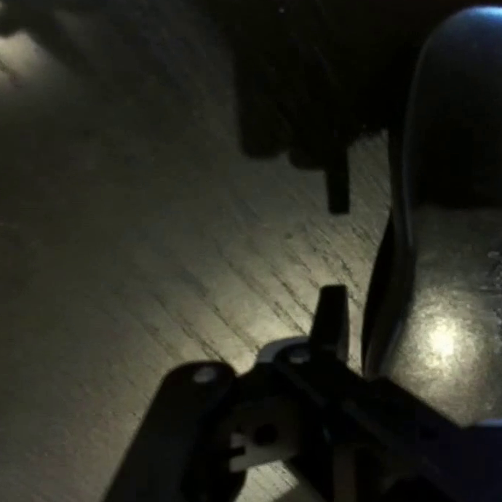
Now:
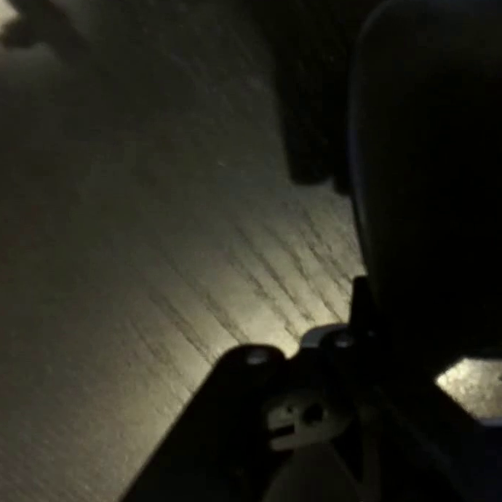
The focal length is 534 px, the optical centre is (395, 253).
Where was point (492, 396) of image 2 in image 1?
out of view
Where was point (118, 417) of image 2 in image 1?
hidden
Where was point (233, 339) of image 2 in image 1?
hidden
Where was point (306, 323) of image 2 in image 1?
hidden
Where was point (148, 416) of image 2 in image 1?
hidden
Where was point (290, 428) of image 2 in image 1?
on the gripper
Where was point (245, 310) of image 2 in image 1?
hidden
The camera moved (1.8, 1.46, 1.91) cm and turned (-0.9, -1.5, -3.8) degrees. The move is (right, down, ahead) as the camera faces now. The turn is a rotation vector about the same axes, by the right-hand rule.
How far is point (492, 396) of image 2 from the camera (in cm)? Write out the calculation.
Same point in image 1: out of view, so can't triangulate
Depth by eye ≈ 13.5 cm
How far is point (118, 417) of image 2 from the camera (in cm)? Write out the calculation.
Same point in image 1: hidden, so can't triangulate
Depth by eye ≈ 20.9 cm
